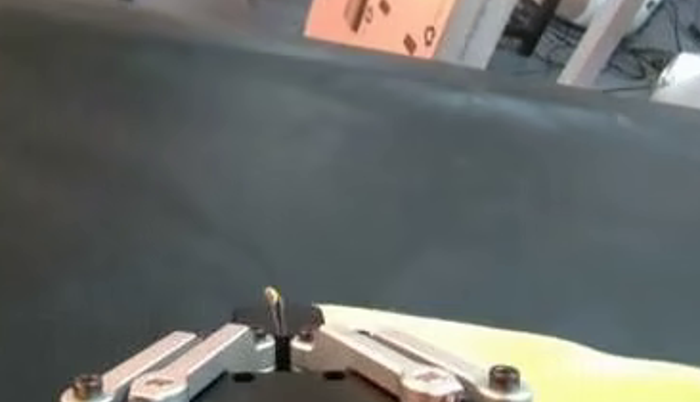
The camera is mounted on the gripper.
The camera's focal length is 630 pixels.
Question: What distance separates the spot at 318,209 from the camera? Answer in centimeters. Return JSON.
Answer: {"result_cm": 27.3}

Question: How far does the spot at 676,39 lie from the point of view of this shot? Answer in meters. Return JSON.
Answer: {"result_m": 3.079}

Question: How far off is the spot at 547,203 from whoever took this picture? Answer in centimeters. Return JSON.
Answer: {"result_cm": 32.9}

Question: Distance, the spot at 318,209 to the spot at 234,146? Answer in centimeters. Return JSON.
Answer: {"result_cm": 5.0}

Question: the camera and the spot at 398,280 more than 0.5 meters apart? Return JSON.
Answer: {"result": false}

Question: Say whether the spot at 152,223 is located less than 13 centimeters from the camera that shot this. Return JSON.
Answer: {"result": false}

